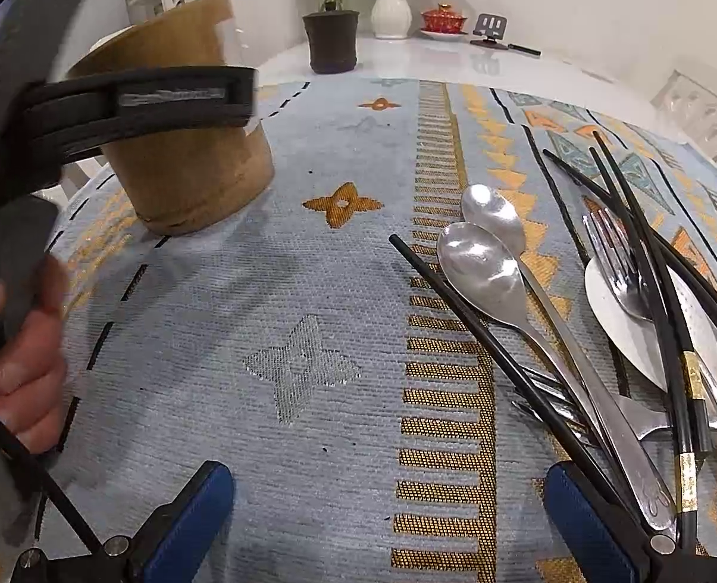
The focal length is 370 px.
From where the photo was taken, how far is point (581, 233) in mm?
176

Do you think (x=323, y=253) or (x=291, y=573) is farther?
(x=323, y=253)

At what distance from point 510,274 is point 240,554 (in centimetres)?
14.6

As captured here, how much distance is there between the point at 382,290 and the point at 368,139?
152mm

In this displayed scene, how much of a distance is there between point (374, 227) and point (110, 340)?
14.0 cm

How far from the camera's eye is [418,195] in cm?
19.9

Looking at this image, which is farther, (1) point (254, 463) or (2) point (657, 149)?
(2) point (657, 149)

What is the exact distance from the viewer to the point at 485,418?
0.110 m

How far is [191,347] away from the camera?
13.9 cm

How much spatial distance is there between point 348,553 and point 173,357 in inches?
4.01

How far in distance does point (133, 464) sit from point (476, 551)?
12.1 centimetres

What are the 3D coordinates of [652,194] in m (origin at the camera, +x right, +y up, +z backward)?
(0.225, 0.091, -0.214)

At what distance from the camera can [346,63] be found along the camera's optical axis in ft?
1.532

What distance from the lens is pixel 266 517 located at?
0.305 feet

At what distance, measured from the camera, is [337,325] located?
0.462ft

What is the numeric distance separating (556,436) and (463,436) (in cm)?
3.2

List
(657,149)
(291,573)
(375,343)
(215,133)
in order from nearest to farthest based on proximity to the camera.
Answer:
1. (291,573)
2. (375,343)
3. (215,133)
4. (657,149)

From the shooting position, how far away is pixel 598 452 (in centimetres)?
9.6

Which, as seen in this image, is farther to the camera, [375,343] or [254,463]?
[375,343]

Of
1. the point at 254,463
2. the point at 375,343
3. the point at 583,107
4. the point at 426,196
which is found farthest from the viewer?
the point at 583,107

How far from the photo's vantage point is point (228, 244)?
18.2 cm

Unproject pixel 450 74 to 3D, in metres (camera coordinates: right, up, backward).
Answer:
(0.119, 0.314, -0.444)

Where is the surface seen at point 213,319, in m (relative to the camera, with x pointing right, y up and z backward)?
(-0.062, -0.010, -0.148)
